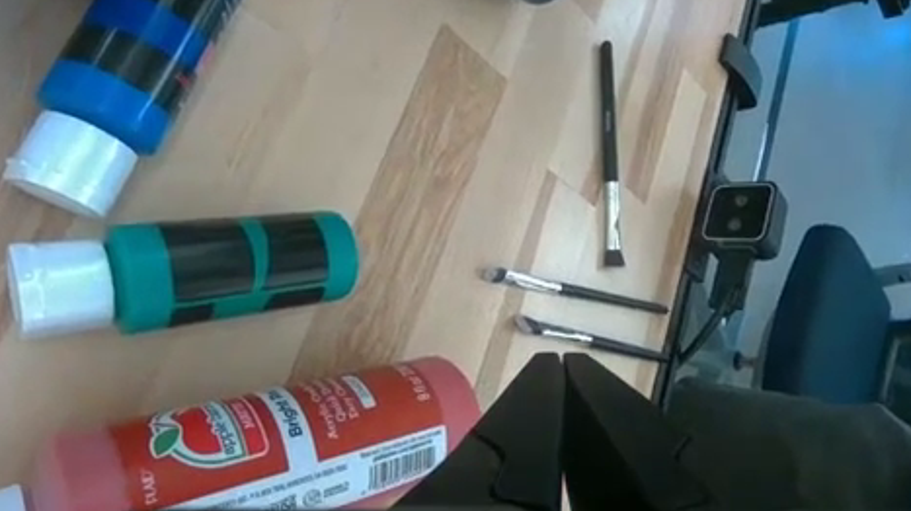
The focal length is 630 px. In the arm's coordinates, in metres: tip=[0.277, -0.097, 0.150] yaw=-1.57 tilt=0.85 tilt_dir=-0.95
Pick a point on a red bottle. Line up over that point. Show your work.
Red bottle: at (326, 443)
Spot straight below the gripper: (239, 350)
Offset right in the image: about 0.013 m
Offset up in the image: about -0.029 m
Image right, in the arm's axes = (cos(yaw), sin(yaw)) = (cos(-1.57), sin(-1.57)) = (0.001, -1.000)
Image up, in the arm's axes = (-sin(yaw), cos(yaw)) = (1.000, 0.001)
Move = offset right * image right + offset up * image up = 0.013 * (0.001, -1.000) + (-0.029) * (1.000, 0.001) = (-0.029, -0.013) m
Goal = tip + move = (0.277, -0.097) + (-0.029, -0.013) = (0.248, -0.110) m
Length of the move = sqrt((-0.029)^2 + (-0.013)^2) = 0.032 m
Lined up before the move (within 0.02 m)? 0.032 >= 0.02, so no
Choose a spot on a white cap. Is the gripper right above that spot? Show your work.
White cap: at (71, 166)
Spot straight below the gripper: (239, 350)
Offset right in the image: about -0.058 m
Offset up in the image: about 0.052 m
Image right, in the arm's axes = (cos(yaw), sin(yaw)) = (cos(-1.57), sin(-1.57)) = (0.001, -1.000)
Image up, in the arm's axes = (-sin(yaw), cos(yaw)) = (1.000, 0.001)
Move = offset right * image right + offset up * image up = -0.058 * (0.001, -1.000) + 0.052 * (1.000, 0.001) = (0.052, 0.058) m
Goal = tip + move = (0.277, -0.097) + (0.052, 0.058) = (0.329, -0.039) m
Length of the move = sqrt(0.052^2 + 0.058^2) = 0.078 m
Lined up (within 0.02 m)? 0.078 >= 0.02, so no
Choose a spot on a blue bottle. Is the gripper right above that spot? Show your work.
Blue bottle: at (123, 77)
Spot straight below the gripper: (239, 350)
Offset right in the image: about -0.048 m
Offset up in the image: about 0.079 m
Image right, in the arm's axes = (cos(yaw), sin(yaw)) = (cos(-1.57), sin(-1.57)) = (0.001, -1.000)
Image up, in the arm's axes = (-sin(yaw), cos(yaw)) = (1.000, 0.001)
Move = offset right * image right + offset up * image up = -0.048 * (0.001, -1.000) + 0.079 * (1.000, 0.001) = (0.079, 0.048) m
Goal = tip + move = (0.277, -0.097) + (0.079, 0.048) = (0.356, -0.049) m
Length of the move = sqrt(0.079^2 + 0.048^2) = 0.092 m
Lined up (within 0.02 m)? 0.092 >= 0.02, so no
